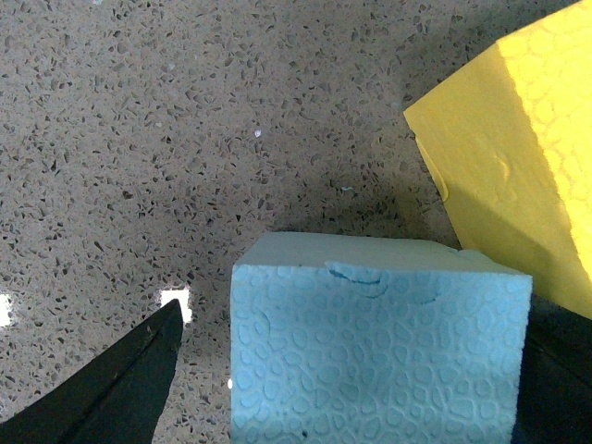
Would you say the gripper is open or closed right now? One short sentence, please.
The gripper looks open, with its two dark fingers apart.
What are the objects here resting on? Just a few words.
a speckled gray surface
The yellow cube seen at x=518, y=147 to the block seen at x=379, y=341, how far in m?
0.047
Say whether the surface at x=158, y=265 is located less than 0.06 m from the camera that shot this.
no
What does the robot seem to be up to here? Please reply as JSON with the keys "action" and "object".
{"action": "grasping", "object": "light blue block"}
quick q: the block seen at x=379, y=341 farther from cam than the surface at x=41, y=15?
no
the depth at the yellow cube seen at x=518, y=147 in m?
0.072
